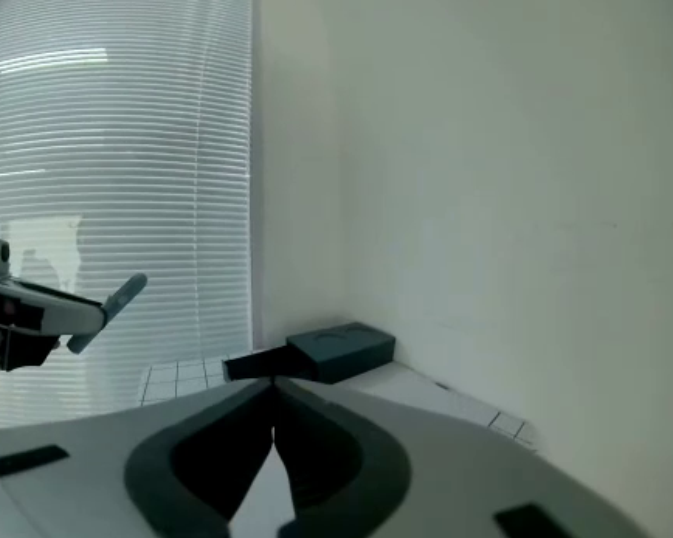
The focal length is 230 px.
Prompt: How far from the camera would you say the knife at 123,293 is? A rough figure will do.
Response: 16 centimeters

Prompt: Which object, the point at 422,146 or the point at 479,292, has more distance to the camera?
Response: the point at 422,146

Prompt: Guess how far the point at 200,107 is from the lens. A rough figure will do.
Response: 48 centimeters

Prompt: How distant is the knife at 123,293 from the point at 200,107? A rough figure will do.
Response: 59 centimeters

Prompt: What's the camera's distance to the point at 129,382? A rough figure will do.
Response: 42 centimeters

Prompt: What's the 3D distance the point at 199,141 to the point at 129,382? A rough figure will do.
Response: 68 centimeters

